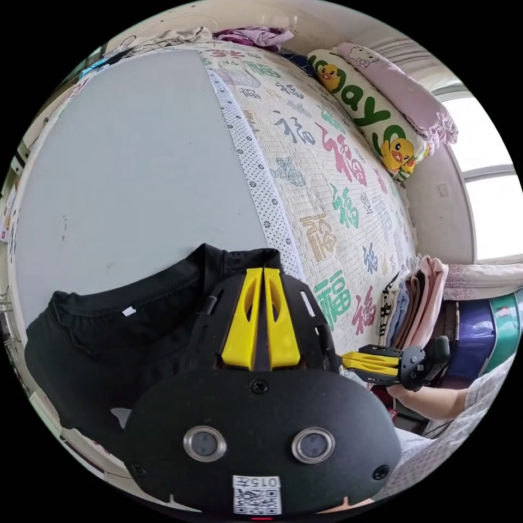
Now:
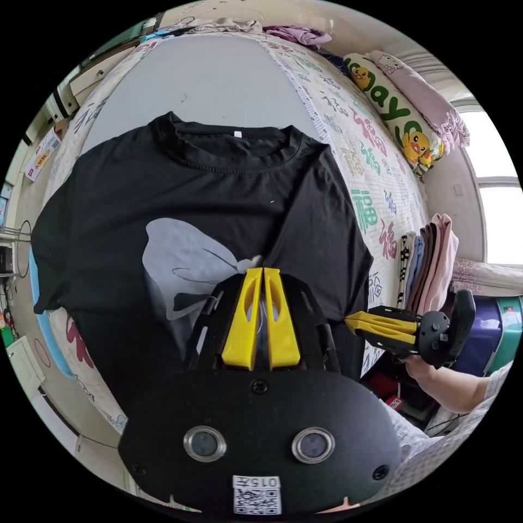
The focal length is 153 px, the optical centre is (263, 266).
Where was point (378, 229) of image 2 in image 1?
[352, 311]
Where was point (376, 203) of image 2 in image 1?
[351, 279]
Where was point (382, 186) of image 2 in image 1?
[360, 244]
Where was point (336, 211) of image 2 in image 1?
hidden
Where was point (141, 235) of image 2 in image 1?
[112, 413]
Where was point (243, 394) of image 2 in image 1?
on the gripper
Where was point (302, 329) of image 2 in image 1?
on the gripper
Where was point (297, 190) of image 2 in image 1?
hidden
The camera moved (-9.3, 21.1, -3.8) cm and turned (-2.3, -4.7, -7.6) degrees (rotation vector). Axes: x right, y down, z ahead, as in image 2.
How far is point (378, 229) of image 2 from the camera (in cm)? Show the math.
In image 1: (352, 311)
Lens distortion: too large to triangulate
Depth by eye ≈ 32.6 cm
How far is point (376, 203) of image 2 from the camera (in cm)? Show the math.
In image 1: (351, 279)
Lens distortion: too large to triangulate
Depth by eye ≈ 32.3 cm
